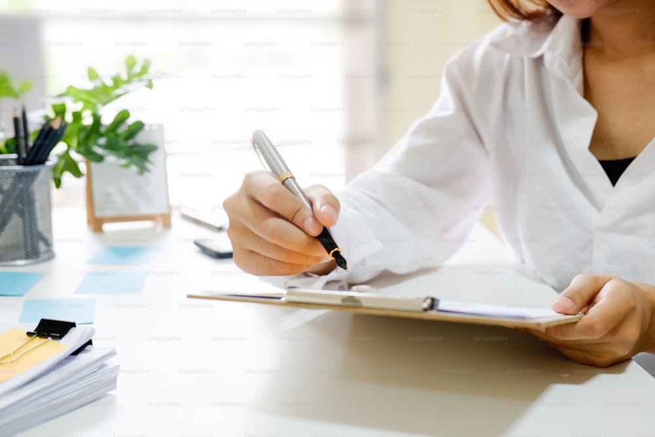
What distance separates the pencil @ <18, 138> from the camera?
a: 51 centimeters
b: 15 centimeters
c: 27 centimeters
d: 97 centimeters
d
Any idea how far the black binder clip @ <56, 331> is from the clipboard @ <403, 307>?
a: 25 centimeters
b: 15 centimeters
a
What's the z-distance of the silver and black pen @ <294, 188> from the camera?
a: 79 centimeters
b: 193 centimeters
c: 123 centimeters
a
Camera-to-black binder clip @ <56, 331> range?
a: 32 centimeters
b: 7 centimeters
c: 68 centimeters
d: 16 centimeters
c
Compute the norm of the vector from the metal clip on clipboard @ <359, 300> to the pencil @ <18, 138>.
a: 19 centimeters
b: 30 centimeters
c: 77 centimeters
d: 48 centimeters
d
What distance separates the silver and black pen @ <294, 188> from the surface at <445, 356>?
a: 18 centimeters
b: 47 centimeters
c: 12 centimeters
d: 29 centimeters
a
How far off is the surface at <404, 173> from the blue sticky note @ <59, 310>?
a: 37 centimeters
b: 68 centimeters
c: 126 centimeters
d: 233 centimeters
a
